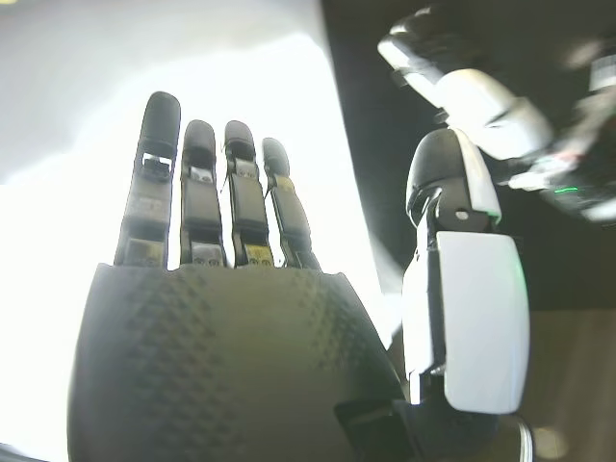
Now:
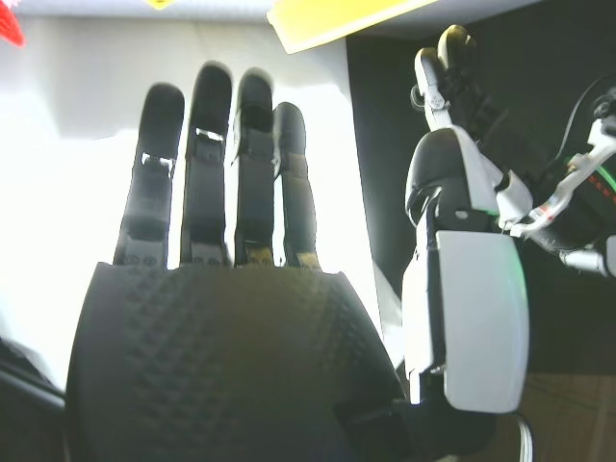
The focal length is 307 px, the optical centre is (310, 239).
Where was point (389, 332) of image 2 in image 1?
[389, 299]
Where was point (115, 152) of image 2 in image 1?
[25, 211]
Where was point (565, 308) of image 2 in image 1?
[577, 249]
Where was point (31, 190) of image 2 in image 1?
out of view
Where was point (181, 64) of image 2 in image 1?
[75, 66]
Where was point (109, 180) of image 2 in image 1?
[31, 246]
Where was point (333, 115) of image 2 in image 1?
[302, 78]
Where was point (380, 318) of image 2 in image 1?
[383, 289]
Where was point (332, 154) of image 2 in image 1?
[308, 130]
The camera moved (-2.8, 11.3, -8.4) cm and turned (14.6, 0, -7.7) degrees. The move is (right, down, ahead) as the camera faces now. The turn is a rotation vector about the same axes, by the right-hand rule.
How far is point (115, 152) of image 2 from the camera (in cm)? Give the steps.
Same point in image 1: (25, 211)
Lens distortion: too large to triangulate
Depth by eye: about 36.0 cm
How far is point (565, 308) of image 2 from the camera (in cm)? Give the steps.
Same point in image 1: (577, 249)
Lens distortion: too large to triangulate
Depth by eye: about 77.0 cm
